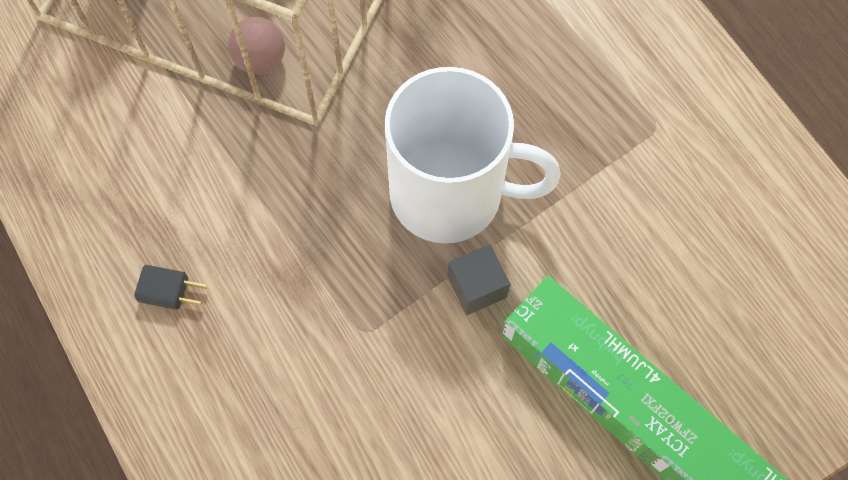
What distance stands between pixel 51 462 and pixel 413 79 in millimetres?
1128

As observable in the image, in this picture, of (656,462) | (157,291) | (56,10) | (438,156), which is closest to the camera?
(656,462)

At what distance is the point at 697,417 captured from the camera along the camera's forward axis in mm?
648

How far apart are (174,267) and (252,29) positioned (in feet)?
0.604

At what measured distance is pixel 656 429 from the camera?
2.117ft

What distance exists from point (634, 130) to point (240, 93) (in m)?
0.300

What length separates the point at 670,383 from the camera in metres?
0.656

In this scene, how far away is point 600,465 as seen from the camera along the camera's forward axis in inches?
26.55

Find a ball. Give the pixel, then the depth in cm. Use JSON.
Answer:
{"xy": [258, 45], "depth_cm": 74.2}

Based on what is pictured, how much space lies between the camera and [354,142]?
0.758m

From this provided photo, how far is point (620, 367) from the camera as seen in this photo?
0.660 meters

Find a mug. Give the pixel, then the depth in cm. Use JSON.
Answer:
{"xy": [454, 143], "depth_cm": 75.4}

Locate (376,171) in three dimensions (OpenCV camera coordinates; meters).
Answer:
(-0.035, -0.051, 0.750)

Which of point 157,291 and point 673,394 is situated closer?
point 673,394

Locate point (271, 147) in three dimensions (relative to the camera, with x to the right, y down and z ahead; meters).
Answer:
(-0.115, -0.070, 0.756)

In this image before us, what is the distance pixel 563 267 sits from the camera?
0.724 meters

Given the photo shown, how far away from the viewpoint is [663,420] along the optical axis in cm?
64.7

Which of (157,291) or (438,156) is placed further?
(438,156)

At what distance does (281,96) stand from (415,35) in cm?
11.6
